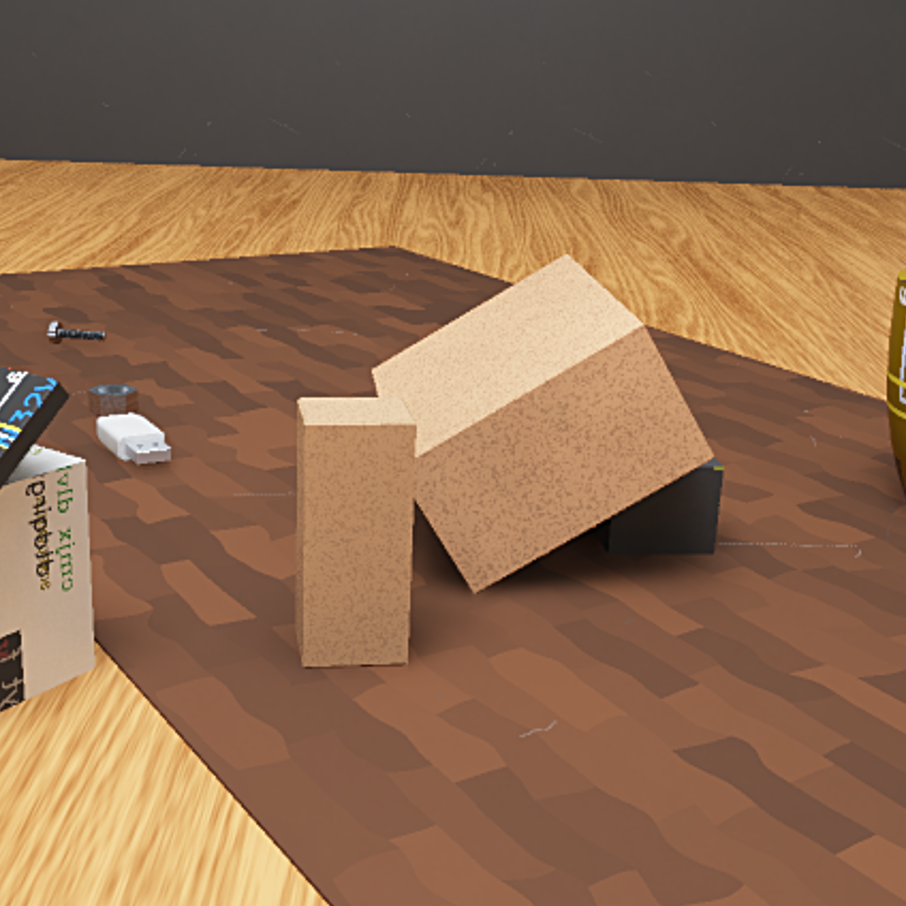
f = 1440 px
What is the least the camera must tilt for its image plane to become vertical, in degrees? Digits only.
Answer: 18
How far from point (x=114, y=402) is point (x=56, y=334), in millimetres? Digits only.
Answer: 119
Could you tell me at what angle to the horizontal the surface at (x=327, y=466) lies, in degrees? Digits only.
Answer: 90
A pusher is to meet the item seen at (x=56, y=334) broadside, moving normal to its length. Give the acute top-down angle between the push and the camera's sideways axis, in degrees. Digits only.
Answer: 83
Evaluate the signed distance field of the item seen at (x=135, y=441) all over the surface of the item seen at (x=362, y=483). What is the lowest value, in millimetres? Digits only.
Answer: 137
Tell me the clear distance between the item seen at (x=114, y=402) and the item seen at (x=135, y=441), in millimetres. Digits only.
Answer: 24
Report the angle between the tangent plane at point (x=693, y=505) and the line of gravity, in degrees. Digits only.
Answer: 0
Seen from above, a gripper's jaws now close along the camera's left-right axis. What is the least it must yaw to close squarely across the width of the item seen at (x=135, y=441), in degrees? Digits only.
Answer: 32
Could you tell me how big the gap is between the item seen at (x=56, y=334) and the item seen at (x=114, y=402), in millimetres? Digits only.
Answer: 94
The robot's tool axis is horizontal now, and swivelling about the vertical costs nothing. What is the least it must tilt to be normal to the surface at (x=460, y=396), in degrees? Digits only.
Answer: 58
